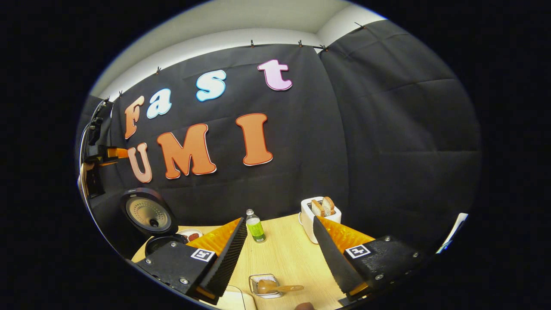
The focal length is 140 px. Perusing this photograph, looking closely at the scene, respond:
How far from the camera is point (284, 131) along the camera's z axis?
2.453 feet

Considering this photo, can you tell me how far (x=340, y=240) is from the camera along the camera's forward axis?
8.5 cm

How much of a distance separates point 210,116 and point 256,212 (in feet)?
2.251

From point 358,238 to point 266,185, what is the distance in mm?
698

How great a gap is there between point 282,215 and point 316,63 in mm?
1210

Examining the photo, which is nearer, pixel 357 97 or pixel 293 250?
pixel 293 250

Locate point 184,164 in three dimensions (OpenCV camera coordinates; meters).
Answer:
(-0.530, 0.044, 0.651)

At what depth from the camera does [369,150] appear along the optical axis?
63.6cm

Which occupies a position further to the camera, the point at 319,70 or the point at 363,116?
the point at 319,70

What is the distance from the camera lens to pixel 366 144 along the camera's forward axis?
2.128 feet

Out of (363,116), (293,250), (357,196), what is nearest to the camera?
(293,250)

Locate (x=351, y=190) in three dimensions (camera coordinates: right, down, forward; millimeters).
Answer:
(489, 246, 779)

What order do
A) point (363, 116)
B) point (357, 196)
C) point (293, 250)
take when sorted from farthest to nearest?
point (357, 196) → point (363, 116) → point (293, 250)

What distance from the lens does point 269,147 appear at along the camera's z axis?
0.740m

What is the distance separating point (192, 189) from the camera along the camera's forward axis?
676 millimetres

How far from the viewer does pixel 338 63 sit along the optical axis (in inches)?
25.81

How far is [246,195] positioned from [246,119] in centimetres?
47.9

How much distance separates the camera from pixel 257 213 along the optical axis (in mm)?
761

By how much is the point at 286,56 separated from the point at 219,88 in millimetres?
532

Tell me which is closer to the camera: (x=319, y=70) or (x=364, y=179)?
(x=364, y=179)

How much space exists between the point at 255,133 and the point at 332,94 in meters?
0.599

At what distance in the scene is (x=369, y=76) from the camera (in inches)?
19.69

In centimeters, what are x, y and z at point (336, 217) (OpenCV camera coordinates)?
(20.6, 23.7, 40.5)
